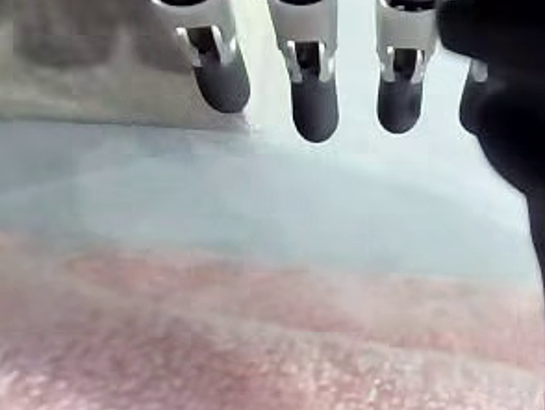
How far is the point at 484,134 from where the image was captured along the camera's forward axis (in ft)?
0.24

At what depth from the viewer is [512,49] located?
0.06 metres

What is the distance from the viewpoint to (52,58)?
7.59 inches

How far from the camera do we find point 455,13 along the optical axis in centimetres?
6.8

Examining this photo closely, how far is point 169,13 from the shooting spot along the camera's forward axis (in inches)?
5.58

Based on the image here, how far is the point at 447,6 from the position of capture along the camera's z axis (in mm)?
70

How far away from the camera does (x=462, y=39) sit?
0.07 metres
